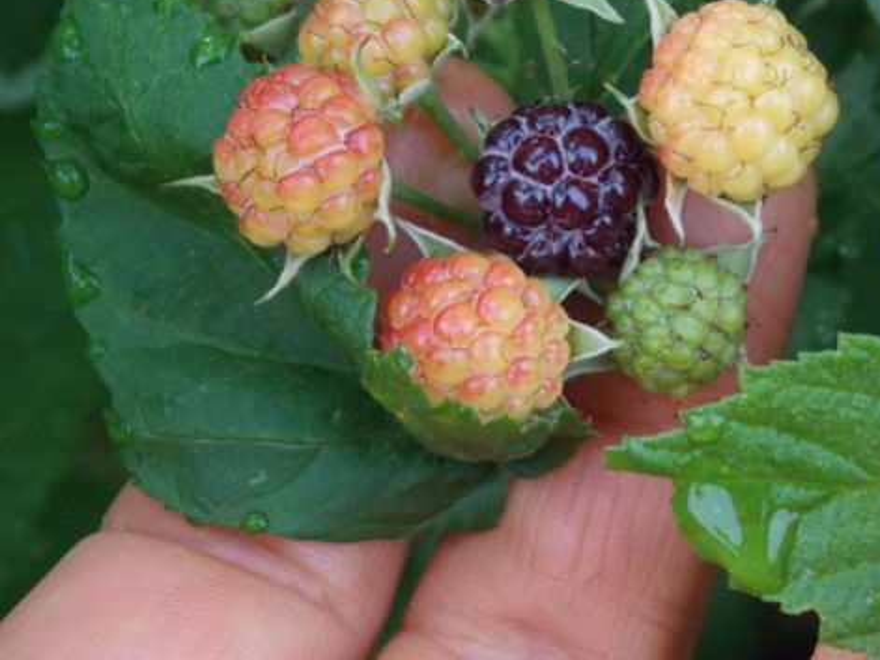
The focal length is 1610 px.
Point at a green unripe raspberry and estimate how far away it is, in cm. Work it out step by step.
Pixel: (677, 320)
Edge pixels: (651, 391), (703, 253)
Span in pixels = √((703 − 651)² + (391 − 253)²) = 147 px
Physical span ≈ 1.0 cm
Distance from the camera = focal length × physical span ÷ span in pixels = 1610 × 1.0 ÷ 147 = 11.0 cm
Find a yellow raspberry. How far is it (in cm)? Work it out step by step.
Pixel: (737, 101)
Edge pixels: (705, 6), (766, 193)
Span in pixels = √((766 − 705)² + (193 − 6)²) = 197 px
Physical span ≈ 1.3 cm
Distance from the camera = focal length × physical span ÷ span in pixels = 1610 × 1.3 ÷ 197 = 10.6 cm
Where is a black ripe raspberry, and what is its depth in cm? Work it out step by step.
Pixel: (563, 187)
Edge pixels: (507, 118), (623, 258)
Span in pixels = √((623 − 507)² + (258 − 118)²) = 182 px
Physical span ≈ 1.3 cm
Distance from the camera = focal length × physical span ÷ span in pixels = 1610 × 1.3 ÷ 182 = 11.5 cm
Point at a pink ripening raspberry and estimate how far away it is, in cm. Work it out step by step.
Pixel: (301, 159)
Edge pixels: (298, 253), (305, 66)
Span in pixels = √((305 − 298)² + (253 − 66)²) = 187 px
Physical span ≈ 1.3 cm
Distance from the camera = focal length × physical span ÷ span in pixels = 1610 × 1.3 ÷ 187 = 11.2 cm
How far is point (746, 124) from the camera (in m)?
0.11
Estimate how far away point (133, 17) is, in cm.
11.7
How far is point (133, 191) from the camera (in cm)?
12.2
